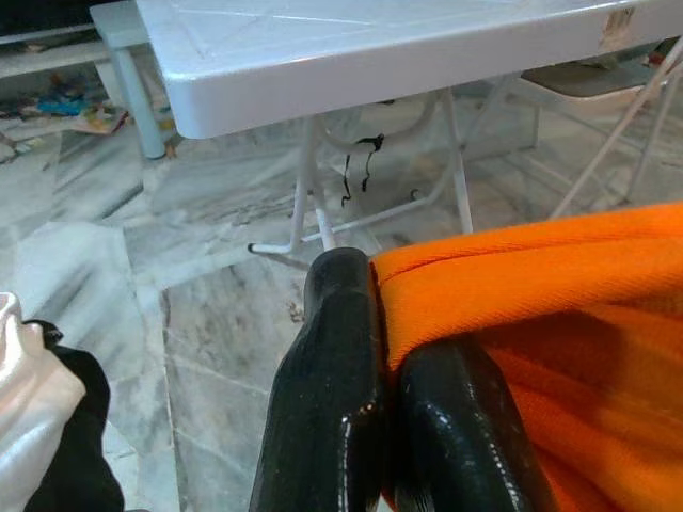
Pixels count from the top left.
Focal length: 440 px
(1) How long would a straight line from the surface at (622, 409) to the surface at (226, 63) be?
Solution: 29.6 cm
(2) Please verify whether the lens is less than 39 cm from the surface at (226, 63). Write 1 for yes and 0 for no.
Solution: 1
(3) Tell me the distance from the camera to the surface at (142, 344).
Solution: 102.0 cm
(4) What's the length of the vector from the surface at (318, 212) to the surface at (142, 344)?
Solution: 54.5 cm
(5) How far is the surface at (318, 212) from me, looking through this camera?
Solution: 84.1 cm
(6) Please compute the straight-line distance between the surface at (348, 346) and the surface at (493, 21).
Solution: 35.9 cm
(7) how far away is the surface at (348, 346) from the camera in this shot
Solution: 6.1 cm
